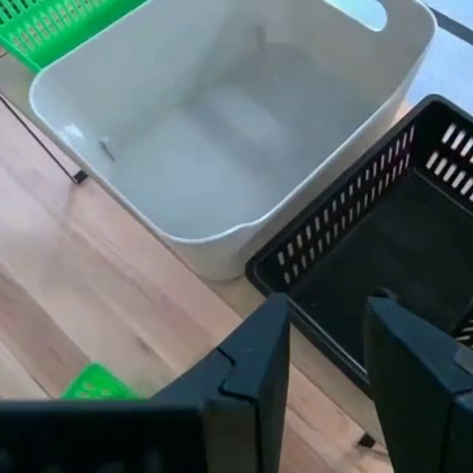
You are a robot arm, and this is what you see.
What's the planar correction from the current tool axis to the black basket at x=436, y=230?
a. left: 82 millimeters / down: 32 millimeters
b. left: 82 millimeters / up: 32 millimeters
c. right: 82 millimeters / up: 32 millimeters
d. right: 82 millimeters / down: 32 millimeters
d. right: 82 millimeters / down: 32 millimeters
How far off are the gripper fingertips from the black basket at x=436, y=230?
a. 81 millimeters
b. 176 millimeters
b. 176 millimeters
